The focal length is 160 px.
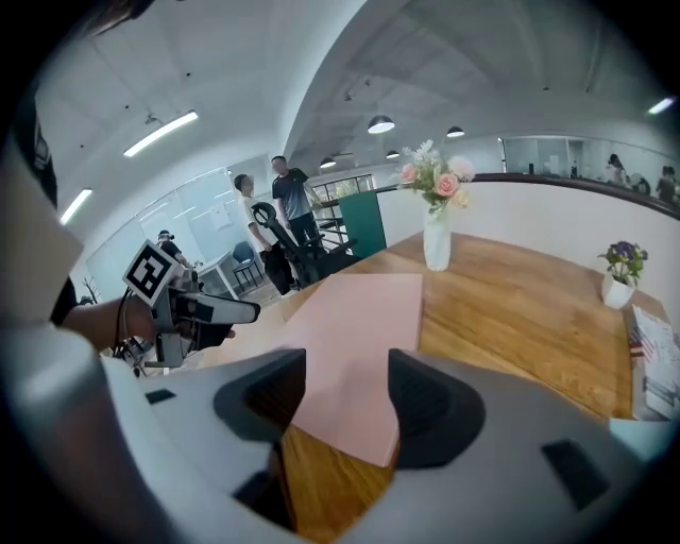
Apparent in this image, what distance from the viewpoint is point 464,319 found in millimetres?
258

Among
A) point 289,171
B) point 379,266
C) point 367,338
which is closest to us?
point 367,338

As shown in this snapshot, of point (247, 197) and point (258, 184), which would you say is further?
point (258, 184)

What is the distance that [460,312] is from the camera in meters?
0.275

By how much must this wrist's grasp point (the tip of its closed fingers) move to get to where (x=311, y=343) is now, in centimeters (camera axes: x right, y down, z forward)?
(-4.9, 6.4, 12.9)

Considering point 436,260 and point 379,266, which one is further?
point 379,266

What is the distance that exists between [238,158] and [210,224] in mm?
1407

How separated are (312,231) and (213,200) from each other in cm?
226.0

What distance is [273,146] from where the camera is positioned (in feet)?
8.514

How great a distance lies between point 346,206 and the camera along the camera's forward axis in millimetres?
1362

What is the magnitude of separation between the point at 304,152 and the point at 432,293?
6.153 metres

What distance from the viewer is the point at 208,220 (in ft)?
8.201

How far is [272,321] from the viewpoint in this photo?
413mm

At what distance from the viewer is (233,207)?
2676mm

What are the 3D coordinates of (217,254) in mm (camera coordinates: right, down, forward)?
(-2653, -302, 2734)

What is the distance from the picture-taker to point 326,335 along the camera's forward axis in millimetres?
246

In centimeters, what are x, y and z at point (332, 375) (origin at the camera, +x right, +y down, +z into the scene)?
(-1.9, 13.4, 18.0)

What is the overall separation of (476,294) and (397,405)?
34.3 centimetres

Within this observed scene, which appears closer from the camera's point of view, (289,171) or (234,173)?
(289,171)

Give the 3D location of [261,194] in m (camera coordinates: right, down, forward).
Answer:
(-1.882, -1.640, 3.098)

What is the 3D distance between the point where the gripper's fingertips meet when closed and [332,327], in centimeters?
16.0

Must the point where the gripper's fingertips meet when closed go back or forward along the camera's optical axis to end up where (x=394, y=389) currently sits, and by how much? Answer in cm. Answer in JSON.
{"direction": "back", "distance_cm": 2.8}

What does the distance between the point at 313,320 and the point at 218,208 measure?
358.9cm

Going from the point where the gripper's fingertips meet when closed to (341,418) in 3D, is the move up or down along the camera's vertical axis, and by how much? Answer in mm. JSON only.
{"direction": "down", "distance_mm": 102}

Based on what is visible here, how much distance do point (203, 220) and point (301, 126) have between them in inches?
98.88

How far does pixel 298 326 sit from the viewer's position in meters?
0.282

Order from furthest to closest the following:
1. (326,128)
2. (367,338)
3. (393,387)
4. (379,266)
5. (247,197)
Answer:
(326,128) > (247,197) > (379,266) > (367,338) > (393,387)
